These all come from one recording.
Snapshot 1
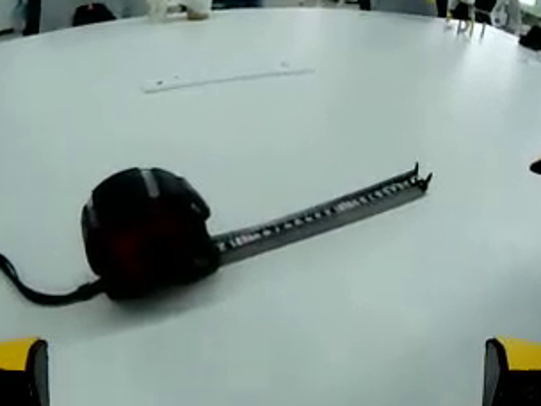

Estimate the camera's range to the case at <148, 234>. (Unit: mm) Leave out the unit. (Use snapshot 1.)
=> 220
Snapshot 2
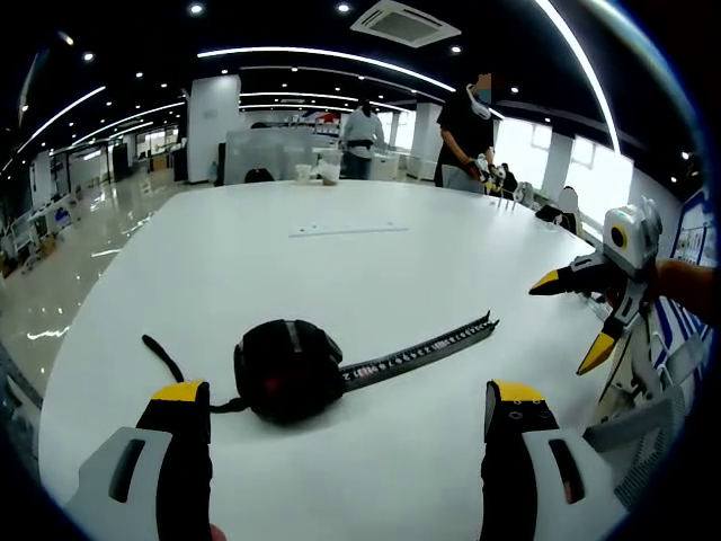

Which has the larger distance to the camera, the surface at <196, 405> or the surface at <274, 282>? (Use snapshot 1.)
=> surface at <274, 282>
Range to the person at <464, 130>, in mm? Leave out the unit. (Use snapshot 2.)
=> 1254
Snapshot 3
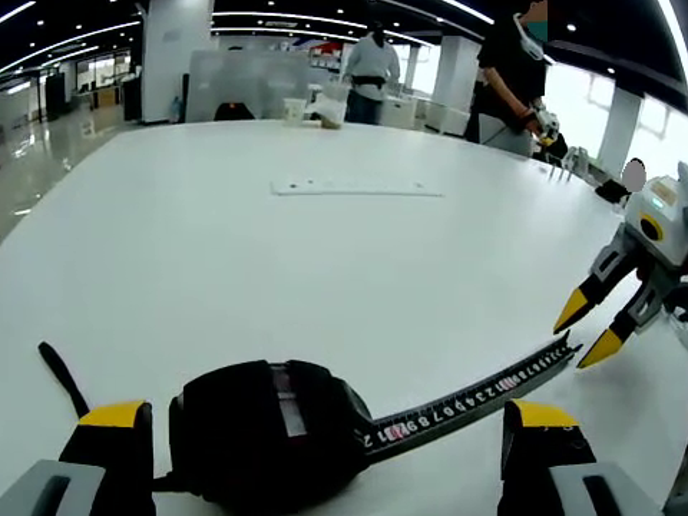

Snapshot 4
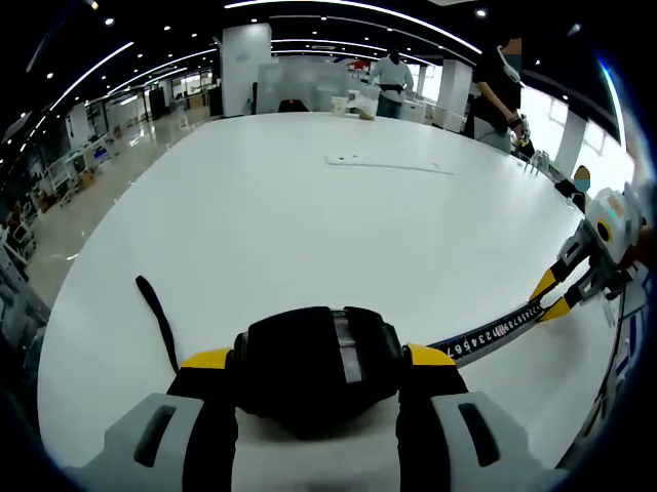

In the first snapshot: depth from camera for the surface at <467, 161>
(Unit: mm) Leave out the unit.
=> 444
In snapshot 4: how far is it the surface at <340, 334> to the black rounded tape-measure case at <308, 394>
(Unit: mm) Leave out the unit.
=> 26
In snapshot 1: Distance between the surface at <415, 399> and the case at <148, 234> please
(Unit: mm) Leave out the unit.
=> 199
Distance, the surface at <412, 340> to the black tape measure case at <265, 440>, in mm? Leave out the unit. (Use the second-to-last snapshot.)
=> 176
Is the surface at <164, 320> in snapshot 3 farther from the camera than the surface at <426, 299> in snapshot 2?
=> No
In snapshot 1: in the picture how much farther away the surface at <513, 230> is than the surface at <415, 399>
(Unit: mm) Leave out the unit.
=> 131
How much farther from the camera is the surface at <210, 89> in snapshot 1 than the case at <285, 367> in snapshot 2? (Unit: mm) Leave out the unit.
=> 411
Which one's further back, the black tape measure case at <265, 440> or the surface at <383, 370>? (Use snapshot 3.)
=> surface at <383, 370>
